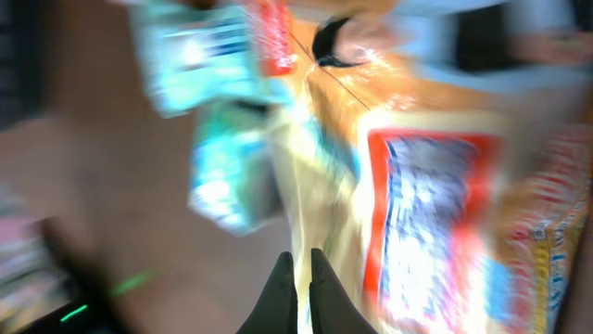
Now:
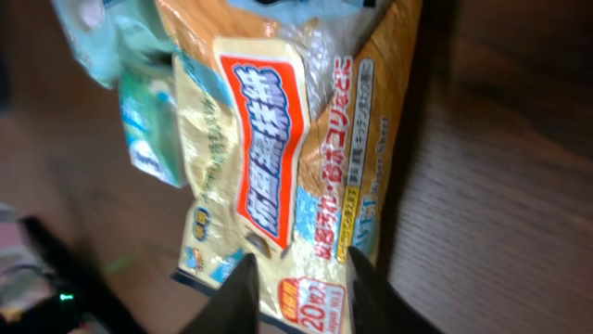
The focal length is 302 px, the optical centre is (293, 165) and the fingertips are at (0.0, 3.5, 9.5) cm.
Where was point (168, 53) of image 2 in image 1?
[261, 104]
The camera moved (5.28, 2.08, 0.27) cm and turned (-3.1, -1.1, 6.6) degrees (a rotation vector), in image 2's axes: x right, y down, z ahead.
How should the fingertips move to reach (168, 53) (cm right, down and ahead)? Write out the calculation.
Match in image 1: (261, 104)
Lens distortion: small
Without the rotation = (261, 104) rotated by (3.1, 1.1, -6.6) degrees = (259, 91)
Disparity in x = 259 - 168 = 91 px
Pixels from centre = 259 - 293 = -34 px
Depth = (focal length * move right - pixels from centre * move ahead) / disparity = (302 * 5.28 - (-34) * 0.27) / 91 = (1594.56 - (-9.18)) / 91 = 1603.74 / 91 = 17.6 cm
Right of the camera = (x - centre x) * depth / focal length = (168 - 293) * 17.6 / 302 = -7.3 cm
Down from the camera = (y - centre y) * depth / focal length = (53 - 165) * 17.6 / 302 = -6.5 cm
Offset = (right, down, depth) - fingertips = (-7.3, -6.5, 17.6) - (0.0, 3.5, 9.5) = (-7.3, -10.0, 8.1) cm
Between the fingers? no
